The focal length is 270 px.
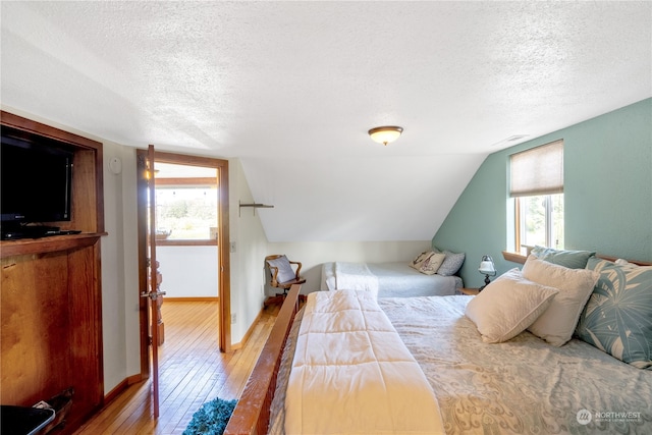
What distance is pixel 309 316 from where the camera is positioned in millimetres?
1788

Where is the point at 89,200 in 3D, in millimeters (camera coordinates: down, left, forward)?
(-136, 1863, 2086)

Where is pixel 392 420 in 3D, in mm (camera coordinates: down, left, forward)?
(751, -247, 982)

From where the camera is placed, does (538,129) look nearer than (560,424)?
No

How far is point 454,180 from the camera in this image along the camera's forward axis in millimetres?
3617

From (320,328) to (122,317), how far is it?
198 centimetres

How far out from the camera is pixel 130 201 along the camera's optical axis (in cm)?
245

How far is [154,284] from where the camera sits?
208 cm

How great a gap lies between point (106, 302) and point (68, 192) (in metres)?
0.95

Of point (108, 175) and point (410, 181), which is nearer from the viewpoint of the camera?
point (108, 175)

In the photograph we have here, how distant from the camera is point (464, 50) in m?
1.09

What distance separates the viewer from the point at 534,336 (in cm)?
160

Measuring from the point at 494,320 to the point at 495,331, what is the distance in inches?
2.5

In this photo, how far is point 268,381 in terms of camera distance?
112 cm

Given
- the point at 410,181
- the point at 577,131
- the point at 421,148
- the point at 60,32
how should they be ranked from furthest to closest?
the point at 410,181 > the point at 421,148 > the point at 577,131 > the point at 60,32

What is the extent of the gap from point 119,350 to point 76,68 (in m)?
2.32

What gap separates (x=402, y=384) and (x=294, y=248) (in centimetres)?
378

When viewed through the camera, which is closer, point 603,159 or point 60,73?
point 60,73

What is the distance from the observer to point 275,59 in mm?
1137

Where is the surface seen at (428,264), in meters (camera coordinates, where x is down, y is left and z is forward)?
(0.71, -1.55, 4.00)

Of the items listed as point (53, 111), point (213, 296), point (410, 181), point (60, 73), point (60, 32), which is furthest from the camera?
point (213, 296)

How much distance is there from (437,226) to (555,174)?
2.20 m

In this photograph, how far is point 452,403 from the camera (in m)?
1.06
